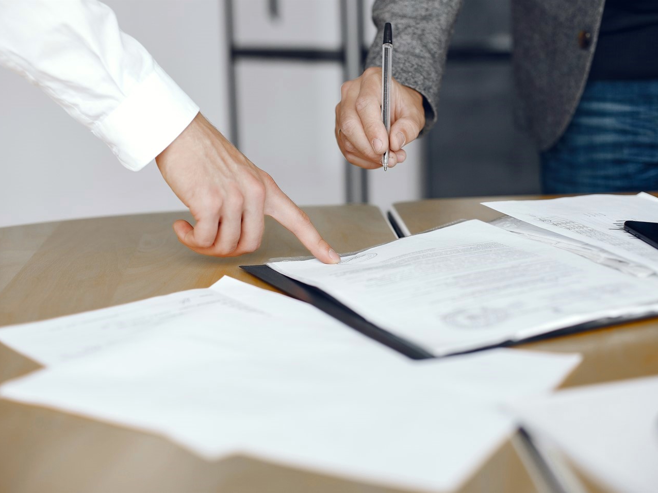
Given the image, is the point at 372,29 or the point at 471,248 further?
the point at 372,29

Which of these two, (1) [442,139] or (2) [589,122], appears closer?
(2) [589,122]

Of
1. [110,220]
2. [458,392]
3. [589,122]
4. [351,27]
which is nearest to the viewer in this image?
[458,392]

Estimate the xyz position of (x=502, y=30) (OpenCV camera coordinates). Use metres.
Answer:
(0.61, -0.76, 2.09)

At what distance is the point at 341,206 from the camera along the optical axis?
3.17 feet

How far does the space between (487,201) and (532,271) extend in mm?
432

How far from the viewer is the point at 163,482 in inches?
10.8

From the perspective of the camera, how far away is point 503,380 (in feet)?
1.10

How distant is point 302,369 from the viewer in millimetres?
359

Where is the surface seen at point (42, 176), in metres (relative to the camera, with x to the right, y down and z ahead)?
(-1.01, -0.25, 2.09)

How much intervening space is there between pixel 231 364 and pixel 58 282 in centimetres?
32

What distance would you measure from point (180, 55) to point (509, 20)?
119cm

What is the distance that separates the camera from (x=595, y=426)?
11.2 inches

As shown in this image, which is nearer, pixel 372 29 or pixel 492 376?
pixel 492 376

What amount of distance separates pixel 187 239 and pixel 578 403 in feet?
1.40

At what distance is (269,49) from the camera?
225 cm

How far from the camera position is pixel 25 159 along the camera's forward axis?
6.76ft

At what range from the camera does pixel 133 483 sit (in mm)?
277

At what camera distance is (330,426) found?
30 cm

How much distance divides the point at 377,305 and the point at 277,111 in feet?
6.40

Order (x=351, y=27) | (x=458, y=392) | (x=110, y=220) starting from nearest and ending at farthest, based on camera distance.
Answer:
1. (x=458, y=392)
2. (x=110, y=220)
3. (x=351, y=27)

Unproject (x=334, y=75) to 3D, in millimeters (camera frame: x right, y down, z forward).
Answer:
(21, -665, 2312)

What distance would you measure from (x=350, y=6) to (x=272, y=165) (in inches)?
25.8
